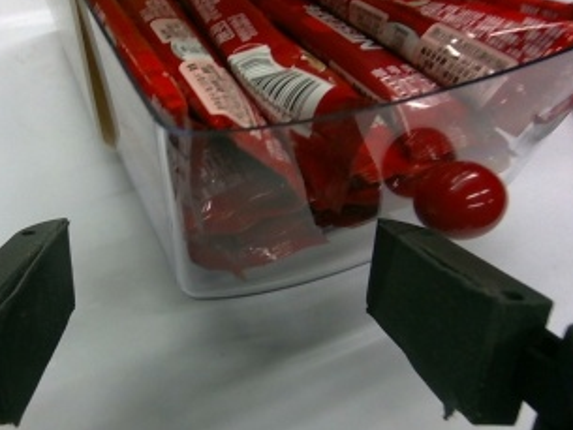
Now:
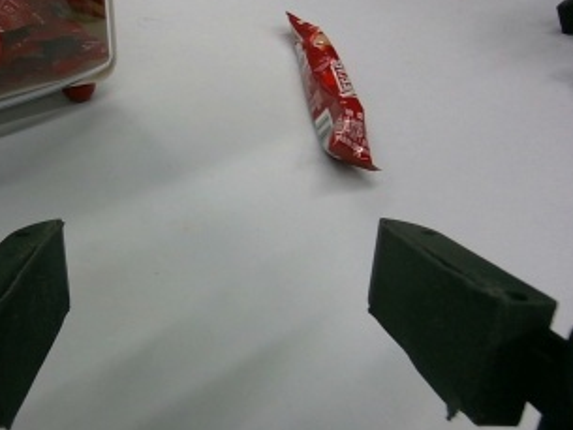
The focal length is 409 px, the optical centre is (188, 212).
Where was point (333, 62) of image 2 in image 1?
out of view
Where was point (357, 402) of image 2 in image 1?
out of view
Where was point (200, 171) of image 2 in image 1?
hidden
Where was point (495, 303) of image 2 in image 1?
on the gripper
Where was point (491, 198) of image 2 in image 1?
out of view
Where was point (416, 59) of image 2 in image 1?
out of view
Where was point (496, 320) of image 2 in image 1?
on the gripper
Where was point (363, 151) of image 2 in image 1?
out of view
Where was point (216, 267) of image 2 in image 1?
hidden
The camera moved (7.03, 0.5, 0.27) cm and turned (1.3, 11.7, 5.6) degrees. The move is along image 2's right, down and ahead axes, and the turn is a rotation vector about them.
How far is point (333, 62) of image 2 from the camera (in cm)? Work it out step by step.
In image 1: out of view, so can't triangulate
Estimated depth ≈ 21.1 cm
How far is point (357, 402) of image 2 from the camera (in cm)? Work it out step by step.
In image 1: out of view, so can't triangulate
Estimated depth ≈ 11.9 cm
